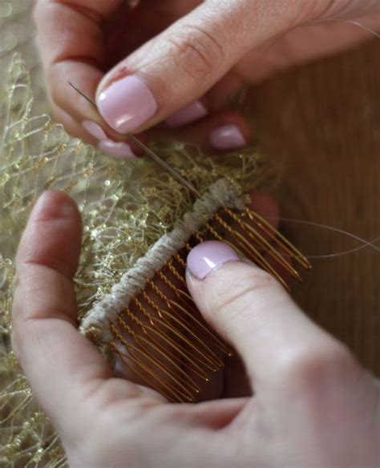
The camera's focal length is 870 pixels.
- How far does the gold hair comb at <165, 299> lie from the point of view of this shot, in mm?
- 270 millimeters.
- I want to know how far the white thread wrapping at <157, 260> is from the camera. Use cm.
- The white thread wrapping at <157, 260> sits about 27.0 centimeters away.
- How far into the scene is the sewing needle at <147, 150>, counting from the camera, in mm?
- The sewing needle at <147, 150> sits about 279 millimeters away.
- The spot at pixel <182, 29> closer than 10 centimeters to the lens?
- no
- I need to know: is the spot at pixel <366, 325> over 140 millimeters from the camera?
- yes
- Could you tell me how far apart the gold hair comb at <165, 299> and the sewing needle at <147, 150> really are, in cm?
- Around 4.8 centimeters.
